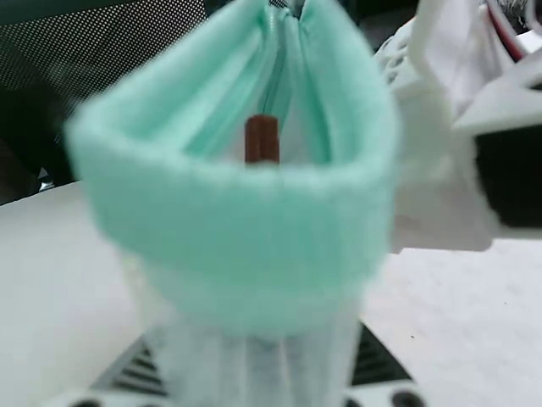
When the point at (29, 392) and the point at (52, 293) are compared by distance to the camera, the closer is the point at (29, 392).
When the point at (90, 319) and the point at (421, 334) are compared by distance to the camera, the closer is the point at (421, 334).
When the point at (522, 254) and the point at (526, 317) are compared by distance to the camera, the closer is the point at (526, 317).
